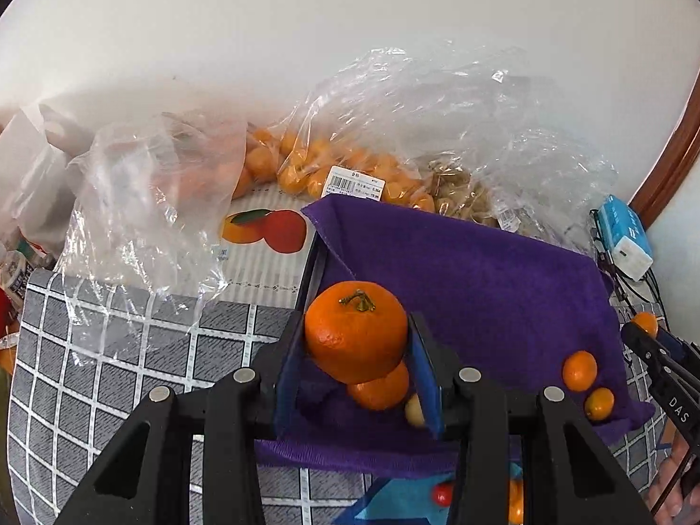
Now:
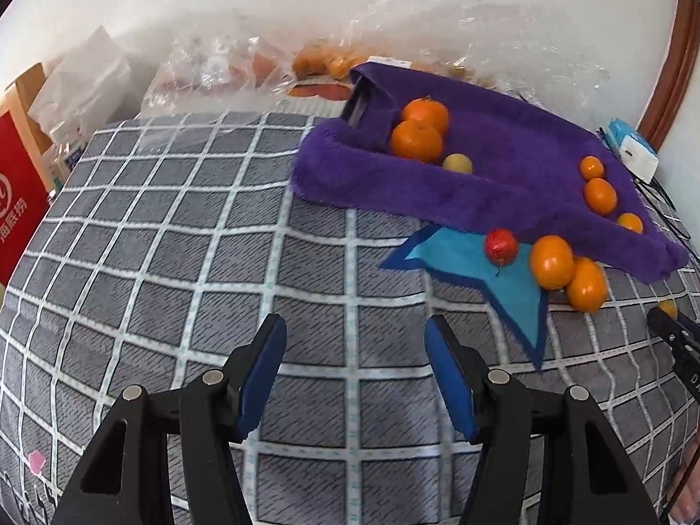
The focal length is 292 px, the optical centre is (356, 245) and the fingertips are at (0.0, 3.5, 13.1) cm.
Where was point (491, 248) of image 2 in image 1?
[438, 497]
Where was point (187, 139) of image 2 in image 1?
[119, 337]
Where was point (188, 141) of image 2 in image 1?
[120, 341]
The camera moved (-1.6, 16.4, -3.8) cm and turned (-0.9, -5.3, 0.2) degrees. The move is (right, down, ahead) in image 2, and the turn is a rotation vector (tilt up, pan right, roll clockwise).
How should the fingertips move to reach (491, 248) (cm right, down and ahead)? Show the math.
Match in image 1: (438, 497)
Lens distortion: too large to triangulate
Estimated depth: about 16.5 cm
Right of the camera: about 8.3 cm
Down from the camera: about 0.1 cm
From the fingertips = (right, down, depth) - fingertips = (8.3, 0.1, 16.5) - (0.0, 3.5, 13.1) = (8.3, -3.4, 3.4) cm
Between the fingers? no
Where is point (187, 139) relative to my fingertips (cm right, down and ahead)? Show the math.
Match in image 1: (119, 337)
Lens distortion: too large to triangulate
Estimated depth: about 21.6 cm
Right of the camera: about -15.0 cm
Down from the camera: about -9.5 cm
From the fingertips = (right, down, depth) - fingertips = (-15.0, -9.5, 21.6) - (0.0, 3.5, 13.1) = (-15.0, -13.0, 8.5) cm
Between the fingers? no
